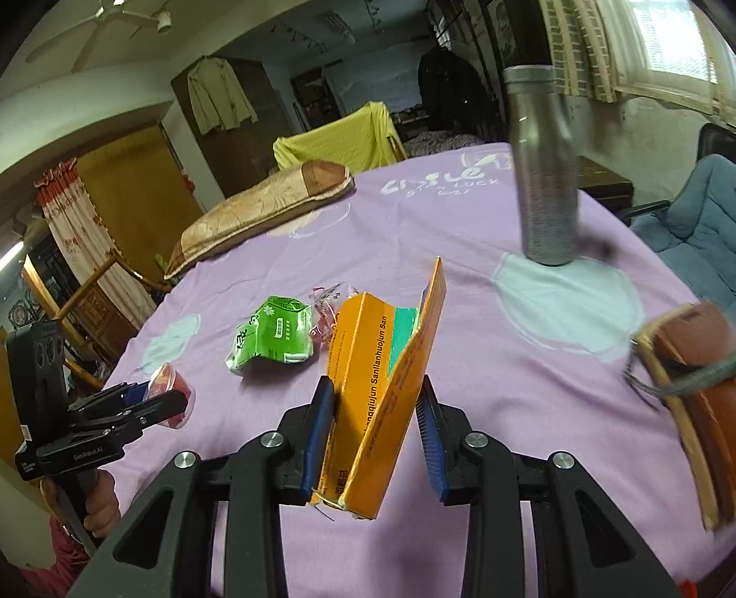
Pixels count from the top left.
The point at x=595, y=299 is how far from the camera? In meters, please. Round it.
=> Depth: 0.21 m.
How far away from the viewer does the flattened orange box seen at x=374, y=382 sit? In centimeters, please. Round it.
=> The flattened orange box seen at x=374, y=382 sits about 12 cm away.
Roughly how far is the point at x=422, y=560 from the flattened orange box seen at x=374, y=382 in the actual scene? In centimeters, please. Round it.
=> approx 12 cm
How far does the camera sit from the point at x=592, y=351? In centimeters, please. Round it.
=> 18 cm from the camera.
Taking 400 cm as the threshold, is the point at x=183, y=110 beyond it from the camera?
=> no
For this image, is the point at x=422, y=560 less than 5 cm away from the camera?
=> no
